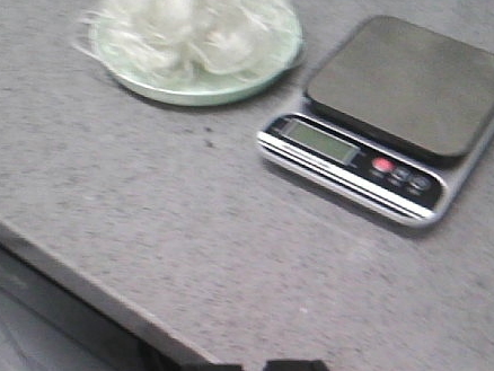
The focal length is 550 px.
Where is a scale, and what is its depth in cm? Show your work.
Pixel: (391, 125)
Edges: (314, 73), (480, 156)
Apparent size = √((480 - 314)² + (156 - 73)²) = 186 px
Actual size ≈ 14.1 cm
Depth = focal length × actual size / apparent size = 550 × 14.1 / 186 = 41.7 cm
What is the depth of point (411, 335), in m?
0.347
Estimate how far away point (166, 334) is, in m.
0.344
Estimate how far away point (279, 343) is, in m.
0.339
